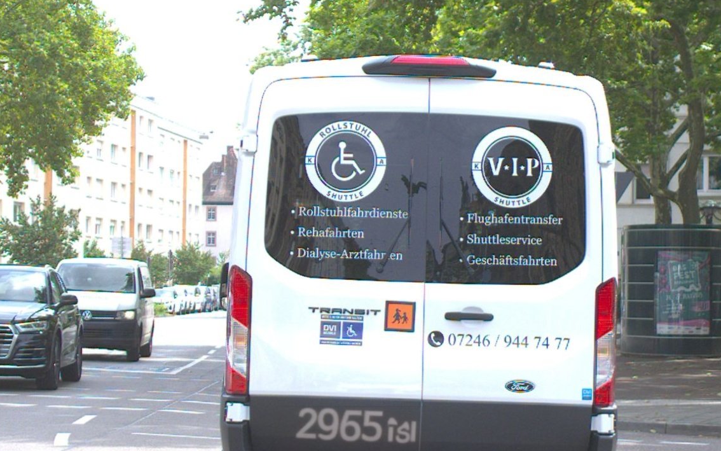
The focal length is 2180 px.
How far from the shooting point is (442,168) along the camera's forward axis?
1030cm

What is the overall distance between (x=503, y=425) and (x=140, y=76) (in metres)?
63.2

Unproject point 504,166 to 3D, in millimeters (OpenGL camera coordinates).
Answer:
(683, 277, -10352)

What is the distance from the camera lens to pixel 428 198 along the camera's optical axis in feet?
33.5

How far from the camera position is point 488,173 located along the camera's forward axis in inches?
400

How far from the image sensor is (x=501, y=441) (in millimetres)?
10221

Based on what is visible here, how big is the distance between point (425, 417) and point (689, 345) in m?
35.4

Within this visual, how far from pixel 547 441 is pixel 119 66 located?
192 feet

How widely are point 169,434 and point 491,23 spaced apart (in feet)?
123

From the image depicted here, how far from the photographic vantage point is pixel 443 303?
10.2 metres

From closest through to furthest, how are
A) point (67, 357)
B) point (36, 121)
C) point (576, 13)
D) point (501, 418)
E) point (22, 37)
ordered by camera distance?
point (501, 418)
point (67, 357)
point (576, 13)
point (22, 37)
point (36, 121)

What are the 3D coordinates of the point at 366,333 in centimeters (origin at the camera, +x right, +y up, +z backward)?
(3, -50, -1023)

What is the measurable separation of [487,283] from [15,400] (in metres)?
15.9

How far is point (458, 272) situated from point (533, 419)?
0.77m

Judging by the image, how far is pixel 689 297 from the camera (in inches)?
1770

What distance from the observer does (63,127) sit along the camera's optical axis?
6895 centimetres

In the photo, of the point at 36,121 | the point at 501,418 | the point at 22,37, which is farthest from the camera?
the point at 36,121

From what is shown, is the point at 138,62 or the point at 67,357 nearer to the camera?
the point at 67,357

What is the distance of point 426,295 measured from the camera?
1025 cm

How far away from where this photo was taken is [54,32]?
6796 centimetres

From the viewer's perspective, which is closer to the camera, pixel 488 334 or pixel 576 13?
pixel 488 334

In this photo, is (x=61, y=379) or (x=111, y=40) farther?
(x=111, y=40)

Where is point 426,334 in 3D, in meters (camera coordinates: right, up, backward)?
(0.31, -0.51, -10.22)
